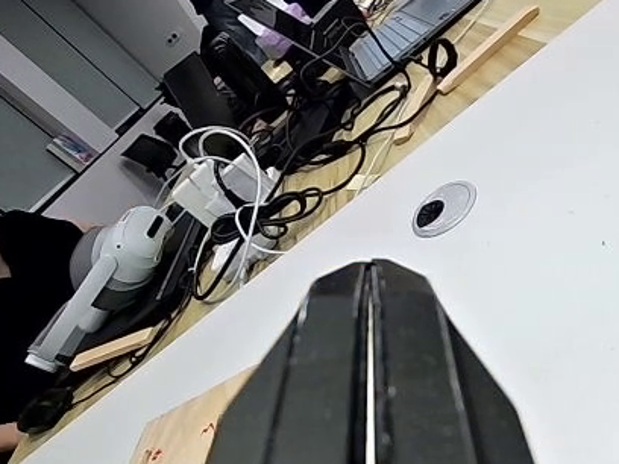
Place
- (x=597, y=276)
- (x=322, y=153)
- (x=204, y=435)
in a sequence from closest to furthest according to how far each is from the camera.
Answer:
(x=597, y=276) → (x=204, y=435) → (x=322, y=153)

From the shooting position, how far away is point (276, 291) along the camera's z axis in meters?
0.44

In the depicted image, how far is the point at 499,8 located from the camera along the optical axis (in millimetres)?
545

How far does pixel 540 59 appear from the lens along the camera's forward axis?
37.3 cm

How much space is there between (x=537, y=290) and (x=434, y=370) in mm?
189

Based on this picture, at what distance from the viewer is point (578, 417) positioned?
0.17 meters

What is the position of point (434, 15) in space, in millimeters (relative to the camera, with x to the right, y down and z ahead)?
(187, -322, 674)

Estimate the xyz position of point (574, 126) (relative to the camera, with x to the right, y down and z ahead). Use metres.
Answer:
(0.175, -0.070, 0.286)

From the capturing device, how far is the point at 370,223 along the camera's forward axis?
0.40 meters

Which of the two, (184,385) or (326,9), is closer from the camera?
(184,385)

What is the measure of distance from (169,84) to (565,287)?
0.94 meters

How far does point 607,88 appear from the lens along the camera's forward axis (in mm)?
287

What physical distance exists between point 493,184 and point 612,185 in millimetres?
85

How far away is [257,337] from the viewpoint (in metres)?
0.41

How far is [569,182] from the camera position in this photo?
257 millimetres

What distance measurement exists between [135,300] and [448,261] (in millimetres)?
549

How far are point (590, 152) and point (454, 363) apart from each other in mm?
255

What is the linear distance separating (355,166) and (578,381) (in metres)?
0.39

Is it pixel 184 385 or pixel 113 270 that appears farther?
pixel 113 270

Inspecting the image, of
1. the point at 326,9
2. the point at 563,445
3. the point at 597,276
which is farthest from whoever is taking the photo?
the point at 326,9

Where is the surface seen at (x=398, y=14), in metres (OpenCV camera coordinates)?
(0.163, -0.398, 0.837)

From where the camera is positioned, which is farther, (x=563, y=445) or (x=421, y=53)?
(x=421, y=53)

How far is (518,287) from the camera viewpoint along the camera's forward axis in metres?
0.23
